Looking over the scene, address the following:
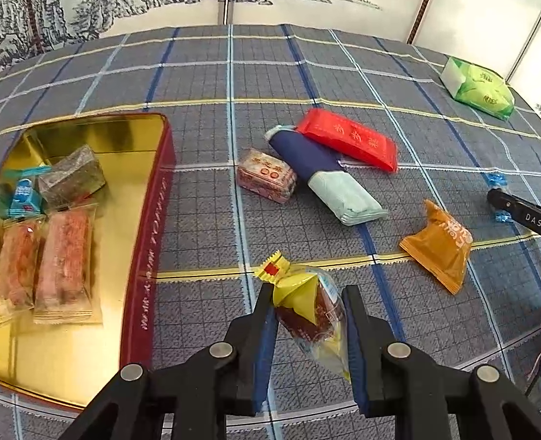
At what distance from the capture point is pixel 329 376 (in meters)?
0.181

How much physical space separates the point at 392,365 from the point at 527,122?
27.40 inches

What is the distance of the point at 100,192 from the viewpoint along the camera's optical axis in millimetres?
250

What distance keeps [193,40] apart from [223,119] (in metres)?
0.248

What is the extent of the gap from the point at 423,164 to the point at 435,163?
0.069 feet

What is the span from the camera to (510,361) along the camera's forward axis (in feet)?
0.593

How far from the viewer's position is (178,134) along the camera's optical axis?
300mm

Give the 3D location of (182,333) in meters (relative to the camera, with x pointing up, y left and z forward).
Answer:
(-0.077, 0.062, 0.191)

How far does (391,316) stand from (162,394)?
0.611 feet

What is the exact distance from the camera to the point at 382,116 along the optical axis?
1.161 ft

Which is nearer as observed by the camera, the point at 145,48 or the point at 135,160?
the point at 135,160

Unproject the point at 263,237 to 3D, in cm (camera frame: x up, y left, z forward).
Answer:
(-1.4, 0.5, 23.7)

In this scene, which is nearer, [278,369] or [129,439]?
[129,439]

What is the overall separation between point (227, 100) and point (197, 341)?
27.0 centimetres

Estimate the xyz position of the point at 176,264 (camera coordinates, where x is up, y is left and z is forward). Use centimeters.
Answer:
(-3.3, 7.2, 22.0)

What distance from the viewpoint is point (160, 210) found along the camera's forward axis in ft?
0.734

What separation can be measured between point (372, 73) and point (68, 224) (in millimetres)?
463

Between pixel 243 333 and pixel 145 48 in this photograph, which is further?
pixel 145 48

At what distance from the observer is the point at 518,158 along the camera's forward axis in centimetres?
35.5

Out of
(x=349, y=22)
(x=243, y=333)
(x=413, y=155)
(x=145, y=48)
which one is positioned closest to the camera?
(x=243, y=333)

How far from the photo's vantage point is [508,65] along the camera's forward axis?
0.692 meters

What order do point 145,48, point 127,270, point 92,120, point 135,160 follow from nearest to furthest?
point 127,270
point 92,120
point 135,160
point 145,48

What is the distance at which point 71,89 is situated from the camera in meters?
0.346
